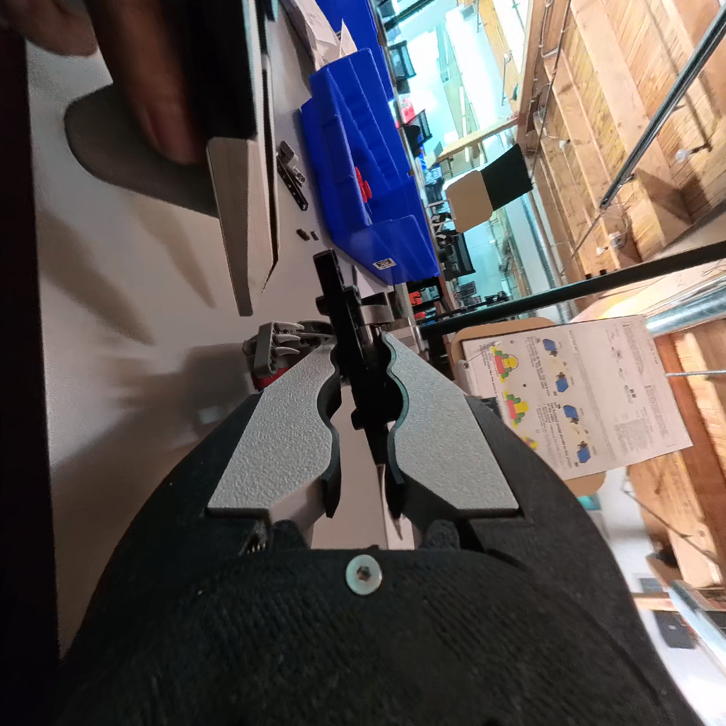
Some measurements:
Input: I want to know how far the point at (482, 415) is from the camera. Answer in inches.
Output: ~3.4 in.
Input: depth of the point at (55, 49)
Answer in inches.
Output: ~4.0 in.
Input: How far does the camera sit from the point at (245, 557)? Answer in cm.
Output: ~5.2 cm.
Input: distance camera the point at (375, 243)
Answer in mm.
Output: ~398 mm.
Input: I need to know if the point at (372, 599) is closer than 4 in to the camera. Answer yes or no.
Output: Yes.
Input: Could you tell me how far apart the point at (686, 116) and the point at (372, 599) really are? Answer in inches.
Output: ~206.5 in.
